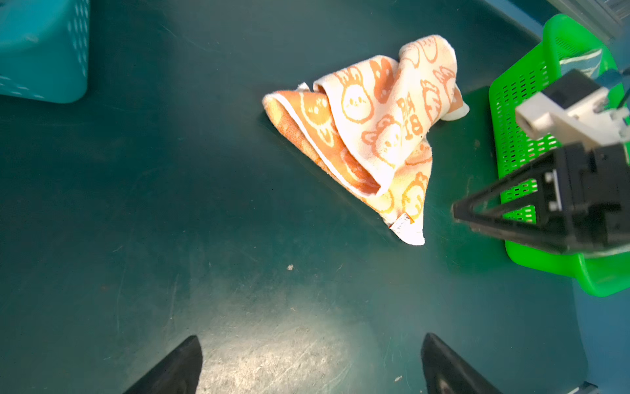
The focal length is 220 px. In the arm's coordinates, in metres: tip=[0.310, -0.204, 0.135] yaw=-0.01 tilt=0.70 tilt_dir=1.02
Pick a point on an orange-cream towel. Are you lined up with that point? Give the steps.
Orange-cream towel: pixel (368, 130)
Where the gripper would land if lowered straight down: (256, 278)
Error right in the picture ≈ 0.115 m
Error up in the picture ≈ 0.144 m
Picture right, in the arm's axes = (cos(yaw), sin(yaw)) = (cos(-0.01), sin(-0.01)) = (1.000, -0.010)
Picture up, in the arm's axes = (-sin(yaw), cos(yaw)) = (0.010, 1.000)
Move = error right * picture right + error up * picture up = 0.115 * (1.000, -0.010) + 0.144 * (0.010, 1.000) = (0.116, 0.143) m
Goal = tip + move = (0.310, -0.204) + (0.116, 0.143) = (0.426, -0.061) m
Distance to move = sqrt(0.116^2 + 0.143^2) = 0.184 m
Lined up (within 0.02 m)? 0.184 >= 0.02, so no
